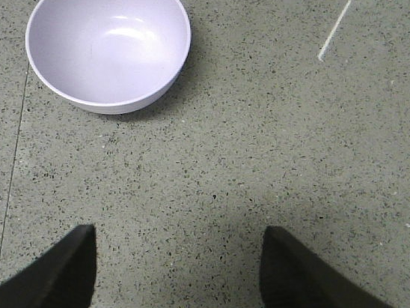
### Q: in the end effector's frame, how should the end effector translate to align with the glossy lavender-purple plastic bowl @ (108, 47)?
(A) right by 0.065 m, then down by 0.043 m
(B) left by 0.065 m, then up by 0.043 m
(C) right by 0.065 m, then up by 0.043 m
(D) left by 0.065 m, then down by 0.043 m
(B) left by 0.065 m, then up by 0.043 m

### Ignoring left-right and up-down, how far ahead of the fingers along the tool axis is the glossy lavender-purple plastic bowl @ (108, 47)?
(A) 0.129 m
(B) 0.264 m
(B) 0.264 m

